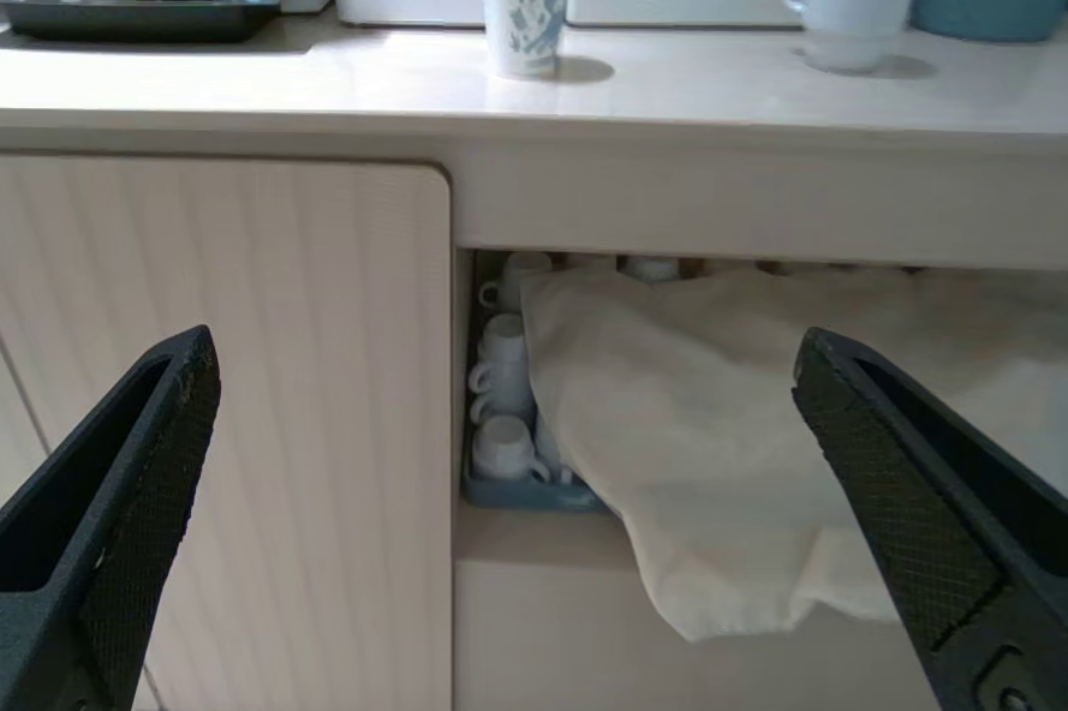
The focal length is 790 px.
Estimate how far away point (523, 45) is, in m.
0.59
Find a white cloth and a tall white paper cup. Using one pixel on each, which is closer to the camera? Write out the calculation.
White cloth: pixel (1060, 354), depth ≈ 78.2 cm
Tall white paper cup: pixel (536, 28), depth ≈ 58.2 cm
Comparison: 58.2 < 78.2
Answer: tall white paper cup
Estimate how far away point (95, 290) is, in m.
0.66
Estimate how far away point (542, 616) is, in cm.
89.3
